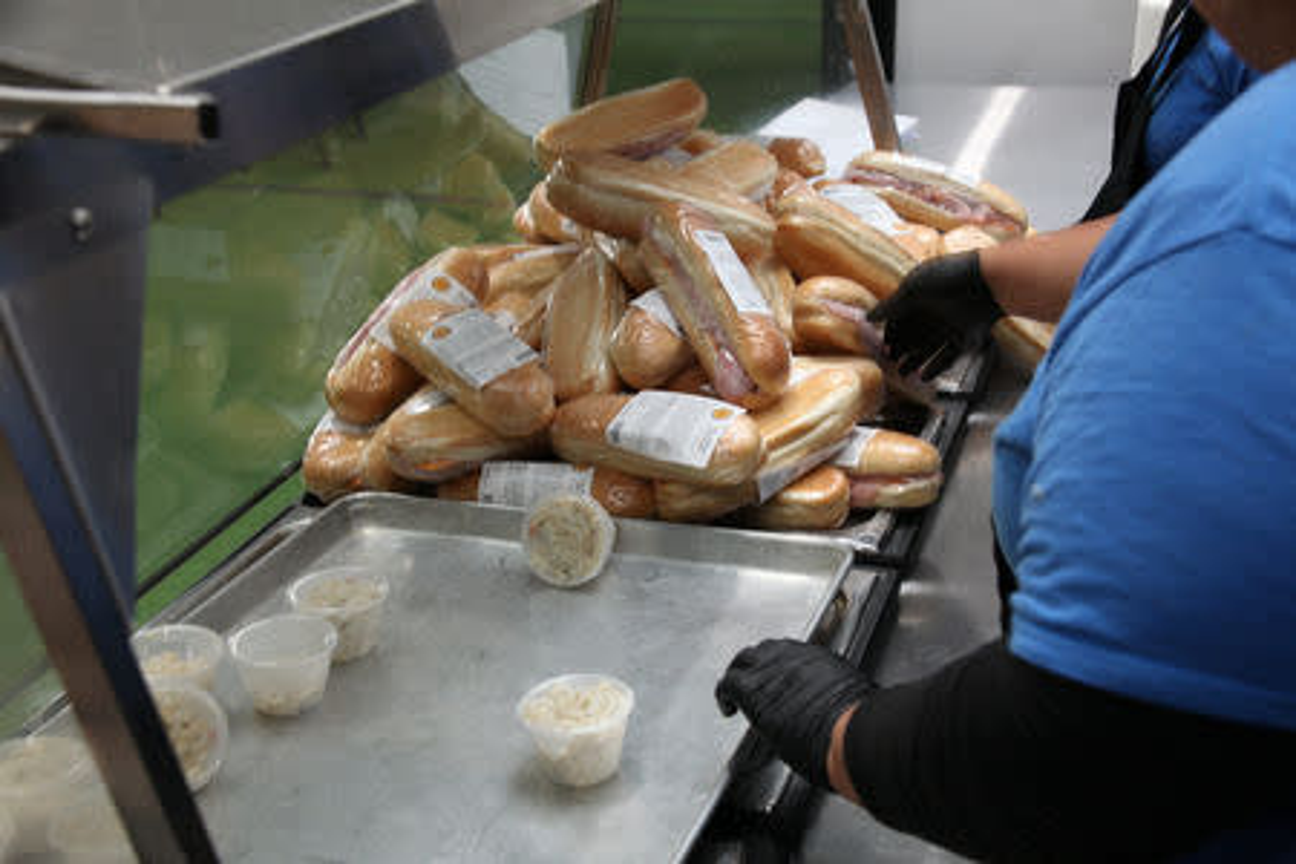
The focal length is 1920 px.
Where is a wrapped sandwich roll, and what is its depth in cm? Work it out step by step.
Pixel: (640, 197)
Endpoints: (551, 180), (773, 223)
Size in pixels = √((773 − 551)² + (223 − 180)²) = 226 px
Actual size ≈ 19.7 cm
Distance from the camera = focal length × actual size / size in pixels = 1920 × 19.7 / 226 = 167.4 cm
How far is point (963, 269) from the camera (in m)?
1.620
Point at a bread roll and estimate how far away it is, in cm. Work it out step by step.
Pixel: (663, 436)
Endpoints: (551, 427), (761, 447)
Size in pixels = √((761 − 551)² + (447 − 427)²) = 211 px
Actual size ≈ 16.9 cm
Distance from the camera = focal length × actual size / size in pixels = 1920 × 16.9 / 211 = 153.8 cm
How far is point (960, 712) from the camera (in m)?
1.083
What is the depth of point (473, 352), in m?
1.573
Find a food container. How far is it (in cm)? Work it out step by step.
Pixel: (577, 727)
Endpoints: (577, 675), (580, 784)
Size in pixels = √((580 − 577)² + (784 − 675)²) = 109 px
Actual size ≈ 7.4 cm
Distance from the camera = focal length × actual size / size in pixels = 1920 × 7.4 / 109 = 130.3 cm
